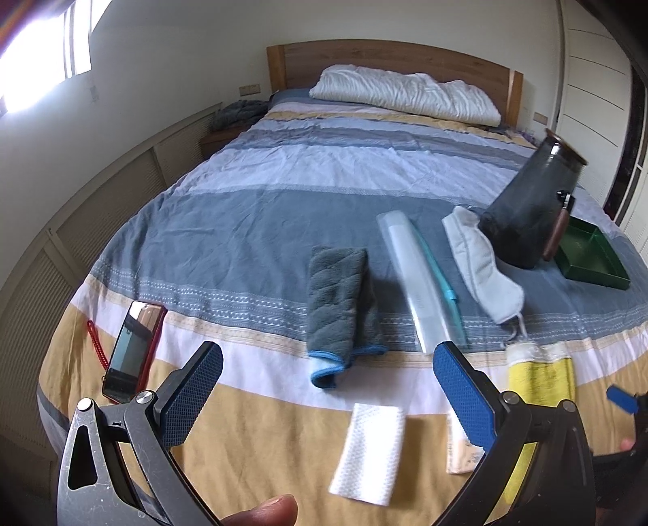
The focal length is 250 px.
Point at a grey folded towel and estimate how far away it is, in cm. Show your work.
Position in the image: (342, 294)
Edges: (307, 319), (377, 311)
Size in pixels = sqrt((377 - 307)^2 + (319 - 311)^2) = 70 px
True size: about 7.5 cm
Depth = focal length * true size / size in pixels = 250 * 7.5 / 70 = 26.8 cm
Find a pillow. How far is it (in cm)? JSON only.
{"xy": [405, 97], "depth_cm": 91.7}
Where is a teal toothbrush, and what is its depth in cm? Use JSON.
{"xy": [442, 281], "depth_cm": 30.3}
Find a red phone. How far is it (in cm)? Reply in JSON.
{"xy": [131, 352], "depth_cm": 24.6}
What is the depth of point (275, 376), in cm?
23.9
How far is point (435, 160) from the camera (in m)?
0.573
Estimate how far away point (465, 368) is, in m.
0.080
